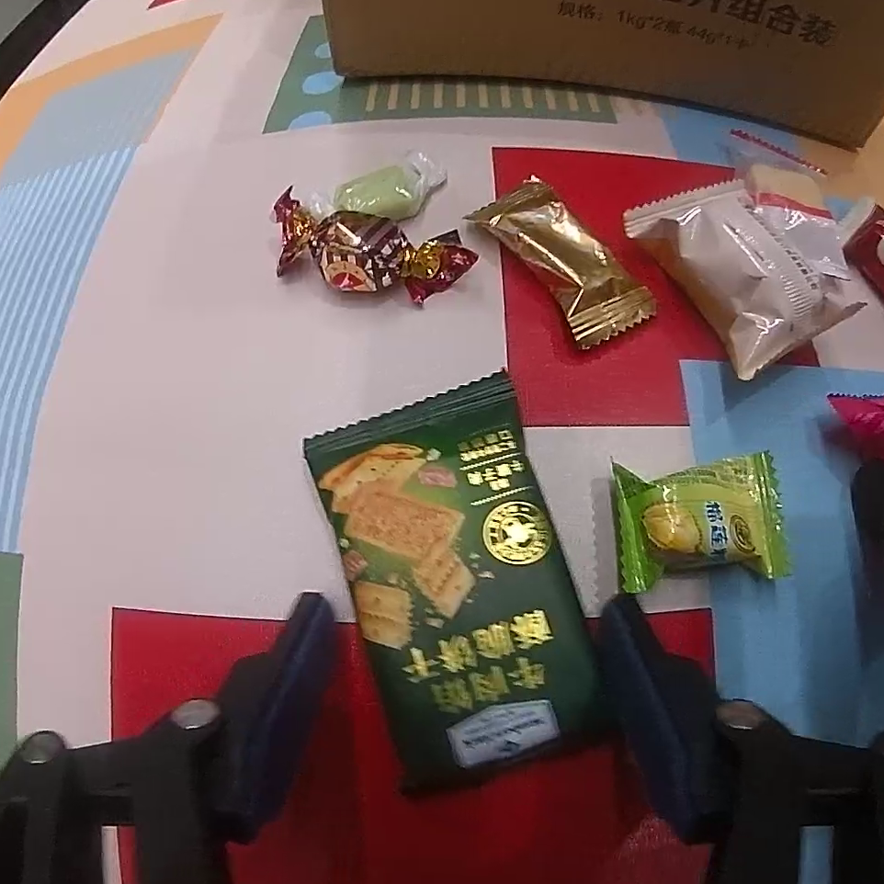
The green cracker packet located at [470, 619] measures 4.6cm across.
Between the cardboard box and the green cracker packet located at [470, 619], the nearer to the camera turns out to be the green cracker packet.
